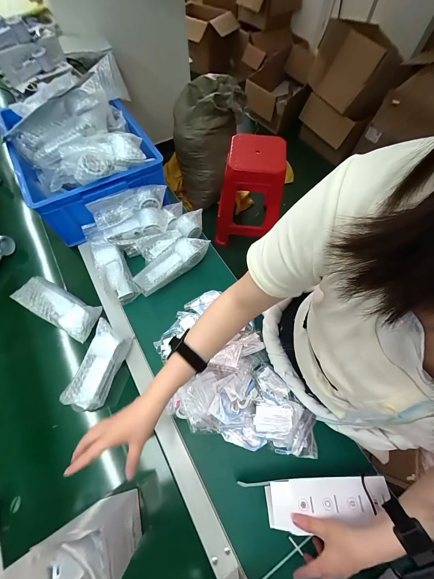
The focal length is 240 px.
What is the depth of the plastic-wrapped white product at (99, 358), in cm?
52.2
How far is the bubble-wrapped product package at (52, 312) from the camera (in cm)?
57.8
